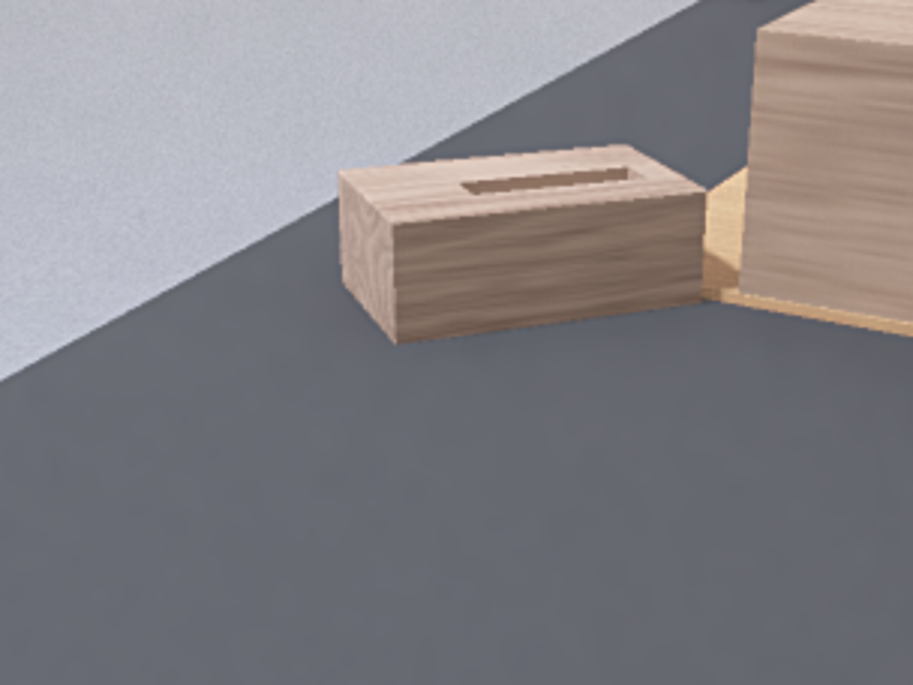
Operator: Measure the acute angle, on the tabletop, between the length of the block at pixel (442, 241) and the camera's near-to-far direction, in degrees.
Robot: 71
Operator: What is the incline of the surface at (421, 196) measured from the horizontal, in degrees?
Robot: 0
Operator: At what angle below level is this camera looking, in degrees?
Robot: 22
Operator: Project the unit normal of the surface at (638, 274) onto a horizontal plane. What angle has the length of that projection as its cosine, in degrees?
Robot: 0
